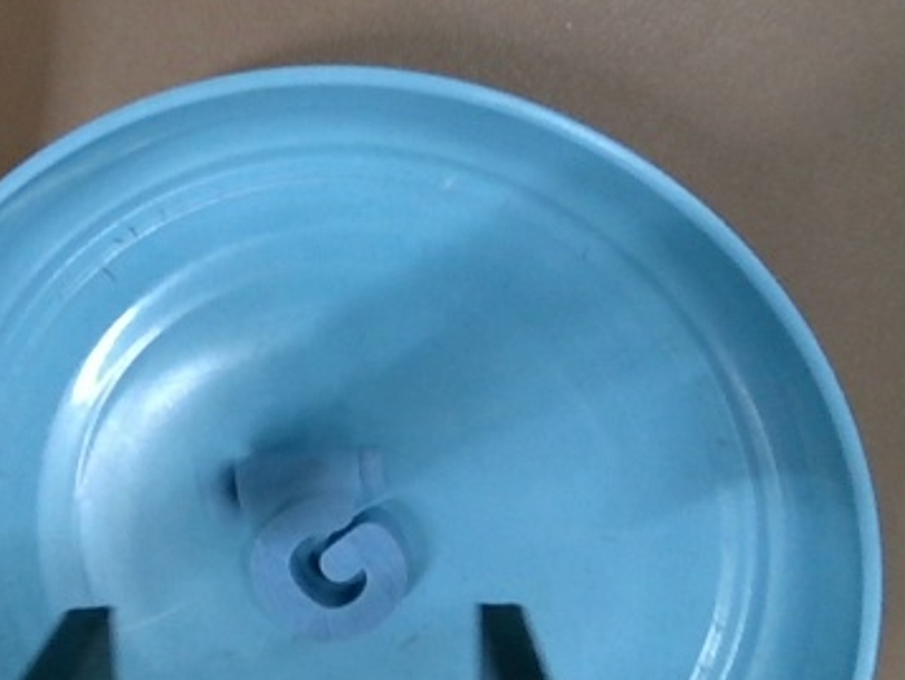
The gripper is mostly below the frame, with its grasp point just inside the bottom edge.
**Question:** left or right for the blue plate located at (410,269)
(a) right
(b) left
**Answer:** (a)

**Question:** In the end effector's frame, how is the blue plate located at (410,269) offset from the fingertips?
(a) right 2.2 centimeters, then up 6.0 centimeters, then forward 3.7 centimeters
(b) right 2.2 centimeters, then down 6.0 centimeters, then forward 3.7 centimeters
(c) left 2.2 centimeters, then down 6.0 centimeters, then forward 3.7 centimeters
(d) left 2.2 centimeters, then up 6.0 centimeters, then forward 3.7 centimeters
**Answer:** (a)

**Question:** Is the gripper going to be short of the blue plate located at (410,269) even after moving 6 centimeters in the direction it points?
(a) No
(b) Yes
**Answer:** (a)

